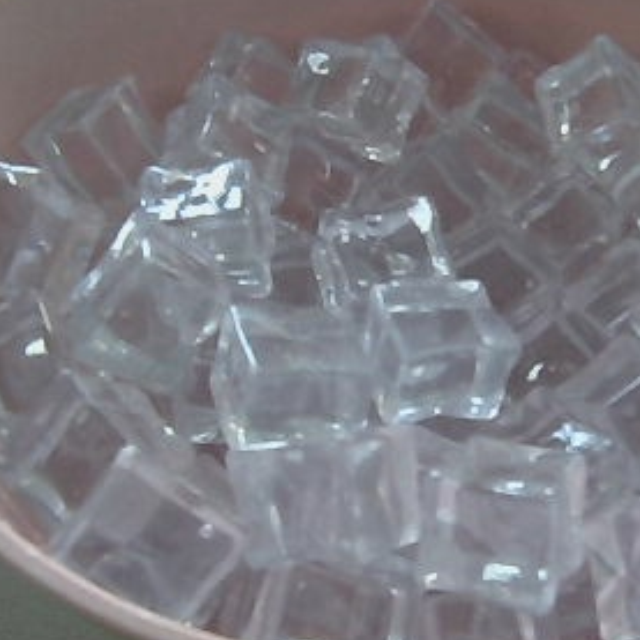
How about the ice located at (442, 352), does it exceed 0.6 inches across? yes
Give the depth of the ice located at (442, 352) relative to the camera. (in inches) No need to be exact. 8 inches
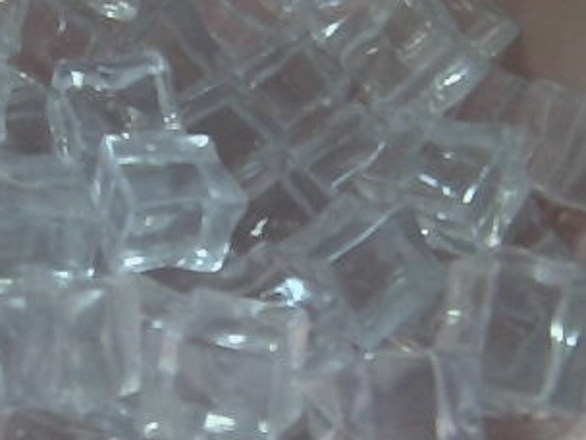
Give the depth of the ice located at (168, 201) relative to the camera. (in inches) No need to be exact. 7 inches
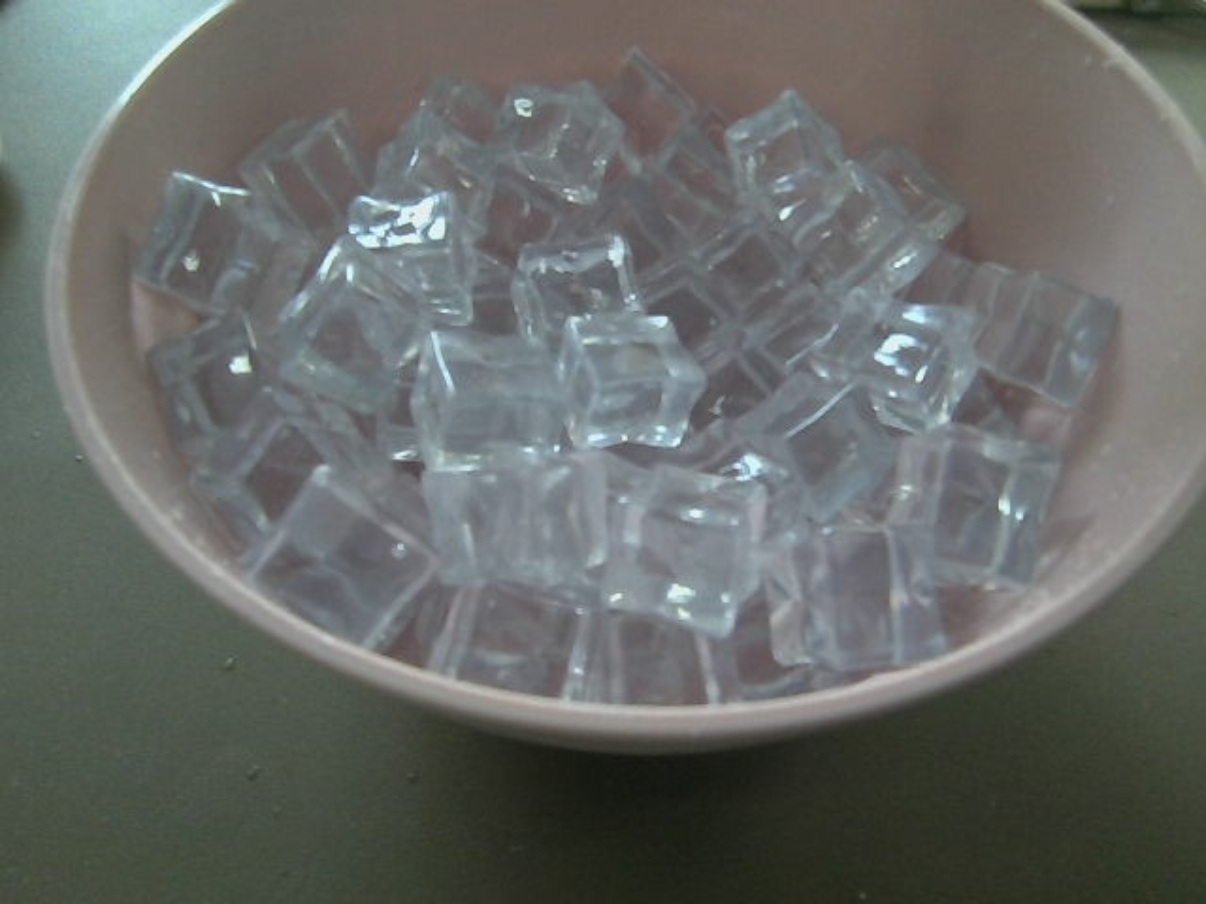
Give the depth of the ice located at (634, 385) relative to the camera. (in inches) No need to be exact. 7 inches
